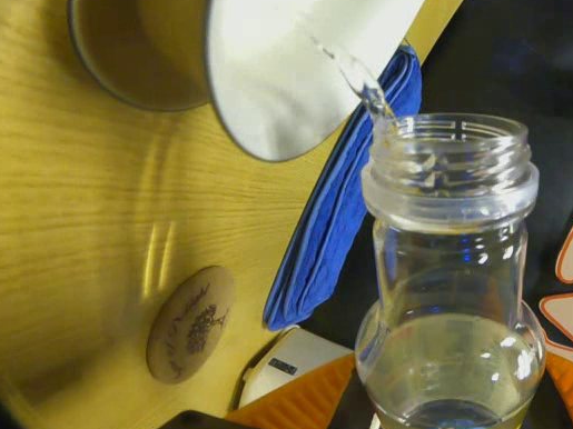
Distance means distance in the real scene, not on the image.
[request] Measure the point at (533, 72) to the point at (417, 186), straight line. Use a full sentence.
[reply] From the point at (533, 72) to the point at (417, 186) it is 606 millimeters.
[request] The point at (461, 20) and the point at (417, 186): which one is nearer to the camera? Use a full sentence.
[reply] Measured from the camera, the closer of the point at (461, 20) and the point at (417, 186) is the point at (417, 186).
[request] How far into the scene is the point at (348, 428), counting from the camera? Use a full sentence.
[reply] The point at (348, 428) sits 97 millimeters from the camera.
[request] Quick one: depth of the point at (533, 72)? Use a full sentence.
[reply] The z-distance from the camera to the point at (533, 72) is 463 millimeters.
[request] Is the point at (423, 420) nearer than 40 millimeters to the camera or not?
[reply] Nope.
